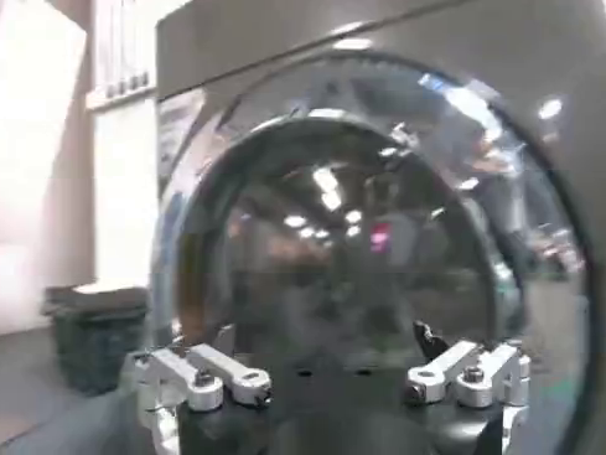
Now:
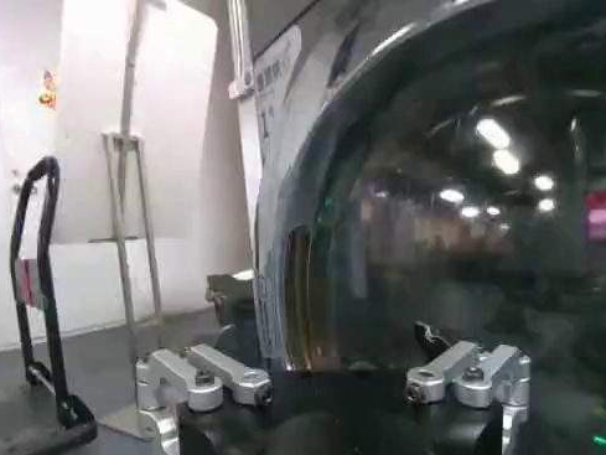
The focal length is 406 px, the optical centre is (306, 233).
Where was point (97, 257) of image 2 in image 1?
out of view
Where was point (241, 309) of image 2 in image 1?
[85, 322]
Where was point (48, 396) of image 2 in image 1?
out of view
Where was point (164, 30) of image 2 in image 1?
[22, 24]
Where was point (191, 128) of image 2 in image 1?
[44, 129]
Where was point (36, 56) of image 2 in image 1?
out of view
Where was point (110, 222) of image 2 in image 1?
out of view
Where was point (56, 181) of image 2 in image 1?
out of view
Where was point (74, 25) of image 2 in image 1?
out of view
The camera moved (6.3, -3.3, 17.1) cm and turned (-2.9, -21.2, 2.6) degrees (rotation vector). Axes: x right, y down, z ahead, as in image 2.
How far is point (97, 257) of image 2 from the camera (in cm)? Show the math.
Match in image 1: out of view, so can't triangulate
Depth: about 303.5 cm
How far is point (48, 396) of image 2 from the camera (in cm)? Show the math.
Match in image 1: out of view, so can't triangulate
Depth: about 124.6 cm
